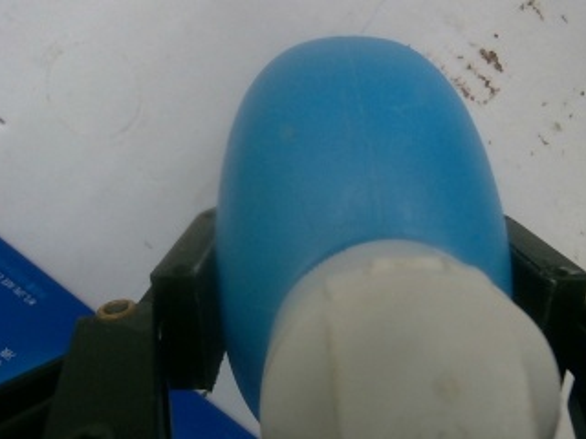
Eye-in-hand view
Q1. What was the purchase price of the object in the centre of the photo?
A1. The purchase price cannot be determined from the photo.

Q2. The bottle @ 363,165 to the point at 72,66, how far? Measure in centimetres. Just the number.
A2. 20

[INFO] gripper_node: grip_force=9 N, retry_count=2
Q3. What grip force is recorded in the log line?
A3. The recorded grip force is 9 N.

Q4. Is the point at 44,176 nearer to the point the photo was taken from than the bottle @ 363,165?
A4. no

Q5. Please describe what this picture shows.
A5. A blue bottle with a white cap is positioned between black gripper jaws above a white surface with brown specks, with a blue printed item at the left.

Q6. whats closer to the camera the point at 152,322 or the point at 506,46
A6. point at 152,322

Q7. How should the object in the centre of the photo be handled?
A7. It should be gripped firmly but gently around its sides and kept steady, so that it is neither crushed nor dropped.

